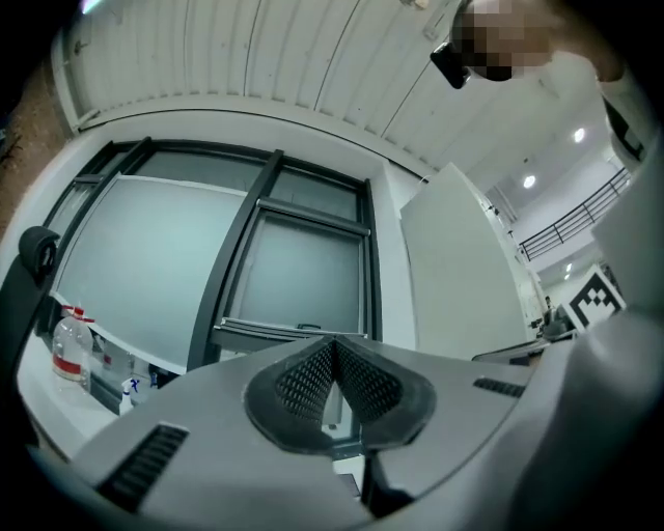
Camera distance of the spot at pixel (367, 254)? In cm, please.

Roughly 108.8 cm.

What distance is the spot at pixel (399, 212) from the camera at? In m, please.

Roughly 0.900 m.

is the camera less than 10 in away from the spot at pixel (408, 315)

No.

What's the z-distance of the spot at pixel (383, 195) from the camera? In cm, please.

Roughly 116.7 cm.

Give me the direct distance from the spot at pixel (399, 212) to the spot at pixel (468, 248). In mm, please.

Roughly 520 mm.

